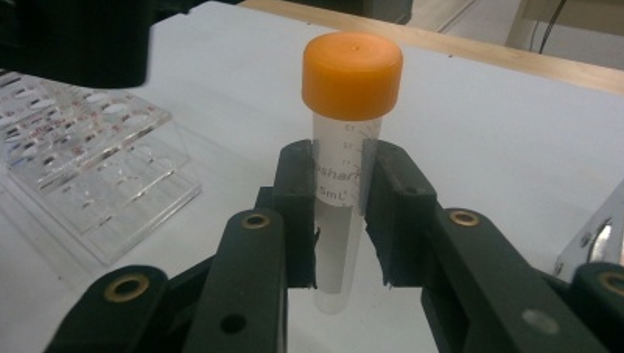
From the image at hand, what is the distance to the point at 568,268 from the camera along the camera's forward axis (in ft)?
0.573

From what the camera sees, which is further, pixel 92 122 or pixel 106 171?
pixel 106 171

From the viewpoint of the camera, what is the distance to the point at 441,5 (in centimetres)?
231.1

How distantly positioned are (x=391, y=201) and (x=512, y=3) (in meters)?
2.866

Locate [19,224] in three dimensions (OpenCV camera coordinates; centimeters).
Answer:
(-20.7, 3.4, 24.1)

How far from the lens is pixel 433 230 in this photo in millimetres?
76

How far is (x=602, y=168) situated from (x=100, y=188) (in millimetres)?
360

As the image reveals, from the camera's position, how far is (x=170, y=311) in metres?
0.061

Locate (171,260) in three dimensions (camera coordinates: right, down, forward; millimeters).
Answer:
(-89, 53, 216)

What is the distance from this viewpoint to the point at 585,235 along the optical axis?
171 mm

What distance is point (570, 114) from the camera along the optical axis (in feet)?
0.980

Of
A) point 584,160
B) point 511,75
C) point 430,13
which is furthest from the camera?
point 430,13

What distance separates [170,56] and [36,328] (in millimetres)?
328

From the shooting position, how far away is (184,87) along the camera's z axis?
0.364 m

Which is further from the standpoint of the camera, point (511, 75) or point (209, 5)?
point (209, 5)

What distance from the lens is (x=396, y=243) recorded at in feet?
0.255

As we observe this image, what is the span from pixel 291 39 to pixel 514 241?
0.349 meters

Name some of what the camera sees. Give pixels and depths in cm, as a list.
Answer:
- orange-capped tube (346, 153): 7.4 cm
